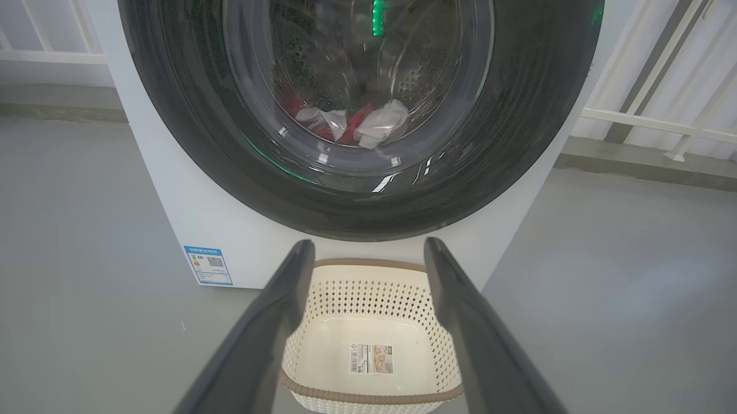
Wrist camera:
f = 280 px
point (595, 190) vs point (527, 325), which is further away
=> point (595, 190)
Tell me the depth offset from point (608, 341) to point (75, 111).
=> 464 mm
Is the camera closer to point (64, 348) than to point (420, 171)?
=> nope
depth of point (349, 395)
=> 334 mm
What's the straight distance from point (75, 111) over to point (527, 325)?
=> 1677 mm
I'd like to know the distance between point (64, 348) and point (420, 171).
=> 691 mm
